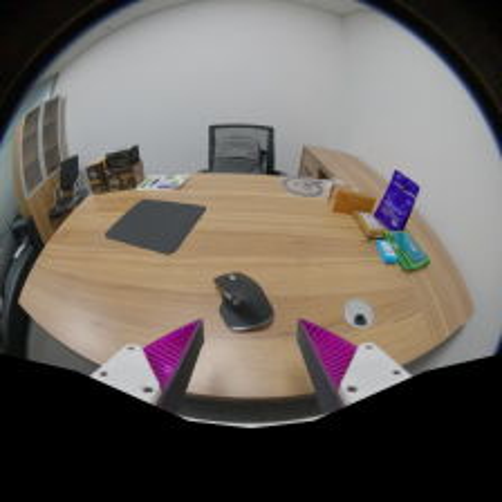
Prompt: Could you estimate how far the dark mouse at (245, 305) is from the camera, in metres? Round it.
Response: Roughly 0.29 m from the viewpoint.

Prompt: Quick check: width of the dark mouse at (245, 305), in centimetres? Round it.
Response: Something like 7 cm.

